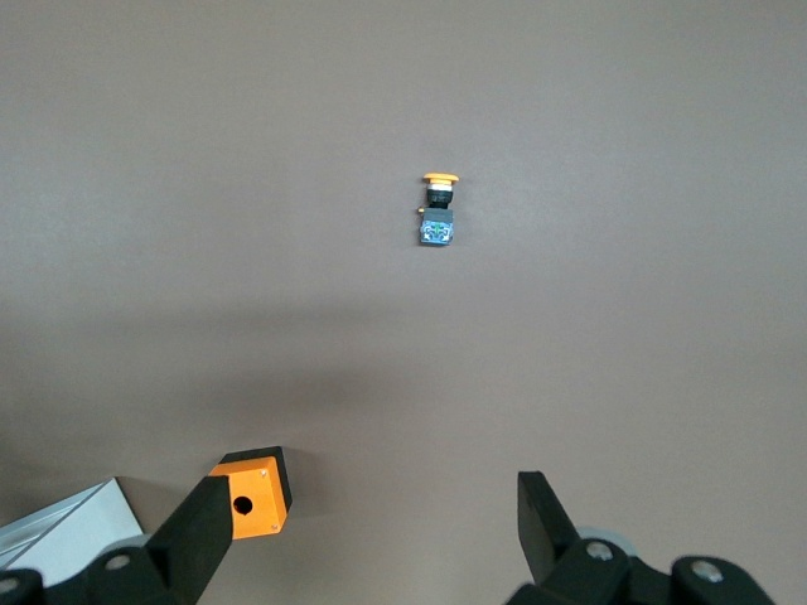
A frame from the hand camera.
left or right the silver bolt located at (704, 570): right
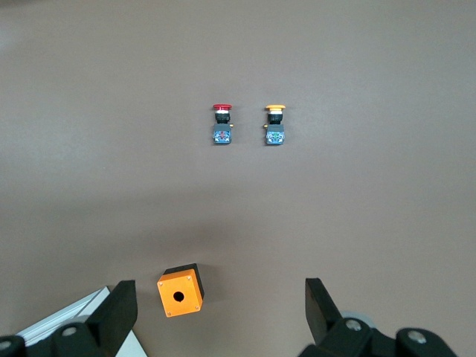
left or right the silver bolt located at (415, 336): right
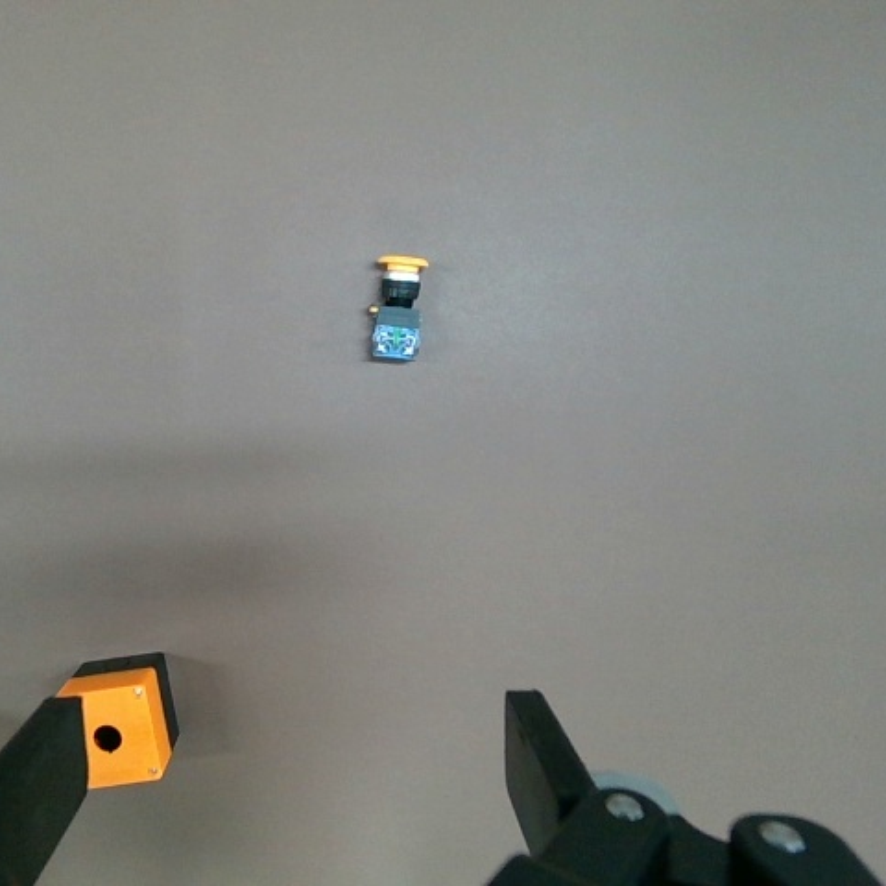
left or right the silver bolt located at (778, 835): right
